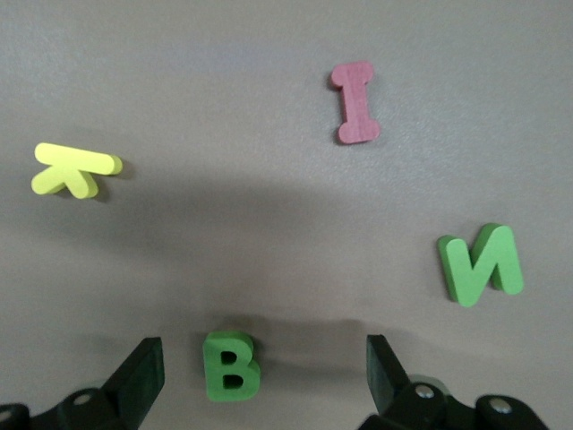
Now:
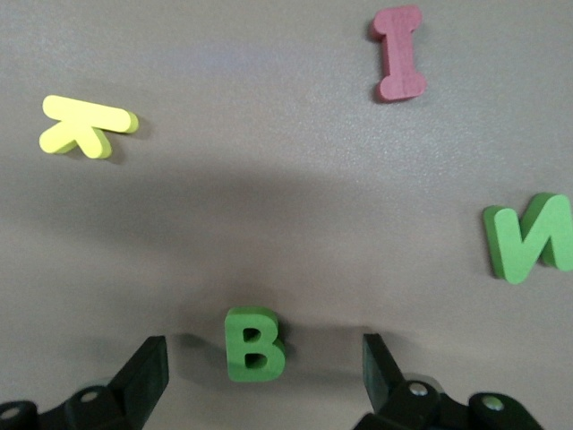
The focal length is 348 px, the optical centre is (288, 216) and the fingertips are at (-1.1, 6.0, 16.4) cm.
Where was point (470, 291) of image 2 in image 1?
[428, 313]
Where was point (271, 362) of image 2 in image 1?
[247, 383]
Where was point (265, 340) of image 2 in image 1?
[241, 363]
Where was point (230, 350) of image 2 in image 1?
[209, 372]
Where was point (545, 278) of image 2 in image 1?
[495, 301]
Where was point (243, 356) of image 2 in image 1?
[221, 378]
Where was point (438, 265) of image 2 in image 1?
[399, 290]
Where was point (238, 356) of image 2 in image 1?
[216, 377]
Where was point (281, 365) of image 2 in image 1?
[256, 386]
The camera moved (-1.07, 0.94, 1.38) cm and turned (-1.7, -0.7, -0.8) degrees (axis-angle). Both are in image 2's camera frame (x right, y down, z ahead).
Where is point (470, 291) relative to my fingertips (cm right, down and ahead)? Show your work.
In image 1: (428, 313)
Lens distortion: small
Without the rotation = (428, 313) rotated by (1.7, 0.7, 0.8) degrees = (431, 304)
Shift in x = 431 − 470 = -39 px
Pixels from centre = 431 − 288 = 143 px
Depth = (focal length × move right − pixels from centre × move ahead) / shift = (348 × (-1.07) − 143 × 1.38) / (-39) = (-372.36 − 197.34) / (-39) = -569.7 / (-39) = 14.6 cm
Right of the camera = (x − centre x) × depth / focal length = (470 − 288) × 14.6 / 348 = 7.6 cm
Down from the camera = (y − centre y) × depth / focal length = (291 − 216) × 14.6 / 348 = 3.1 cm
From the fingertips = (right, down, depth) − fingertips = (7.6, 3.1, 14.6) − (-1.1, 6.0, 16.4) = (8.7, -2.9, -1.8) cm
Would the fingertips close on that exact spot? no
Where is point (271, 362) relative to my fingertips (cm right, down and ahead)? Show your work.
In image 1: (247, 383)
Lens distortion: small
Without the rotation = (247, 383) rotated by (1.7, 0.7, 0.8) degrees = (250, 370)
Shift in x = 250 − 271 = -21 px
Pixels from centre = 250 − 288 = -38 px
Depth = (focal length × move right − pixels from centre × move ahead) / shift = (348 × (-1.07) − (-38) × 1.38) / (-21) = (-372.36 − (-52.44)) / (-21) = -319.92 / (-21) = 15.2 cm
Right of the camera = (x − centre x) × depth / focal length = (271 − 288) × 15.2 / 348 = -0.7 cm
Down from the camera = (y − centre y) × depth / focal length = (362 − 216) × 15.2 / 348 = 6.4 cm
From the fingertips = (right, down, depth) − fingertips = (-0.7, 6.4, 15.2) − (-1.1, 6.0, 16.4) = (0.4, 0.4, -1.2) cm
Would the fingertips close on that exact spot? yes
